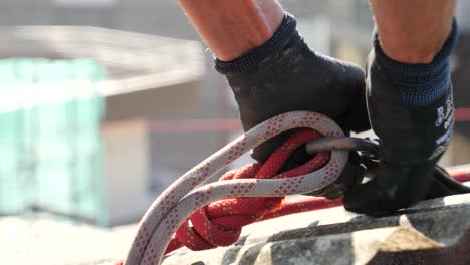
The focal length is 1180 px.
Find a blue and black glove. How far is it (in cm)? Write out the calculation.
Location: (405, 128)
Opposite edges: (387, 211), (453, 24)
Apparent size = √((453 − 387)² + (211 − 24)²) = 198 px
True size ≈ 16.0 cm
Distance from the camera = focal length × true size / apparent size = 1180 × 16.0 / 198 = 95.4 cm
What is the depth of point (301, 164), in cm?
101.4
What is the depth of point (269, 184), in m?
0.966
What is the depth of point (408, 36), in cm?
90.8
